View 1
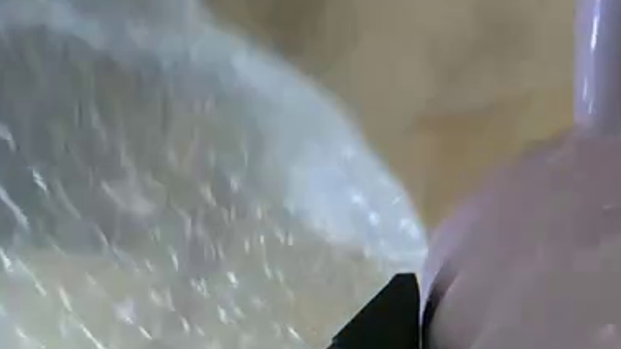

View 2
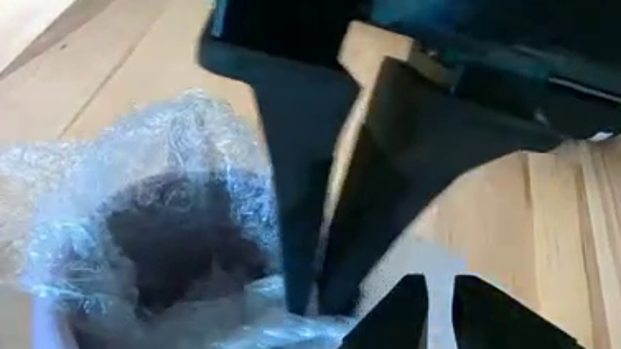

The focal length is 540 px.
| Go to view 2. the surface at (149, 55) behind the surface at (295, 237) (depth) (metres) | 0.21 |
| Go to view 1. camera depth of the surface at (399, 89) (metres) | 0.30 |
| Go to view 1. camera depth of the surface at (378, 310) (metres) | 0.08 |
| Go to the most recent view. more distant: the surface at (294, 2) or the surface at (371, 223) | surface at (371, 223) |
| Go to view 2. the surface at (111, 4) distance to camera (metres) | 0.38 |
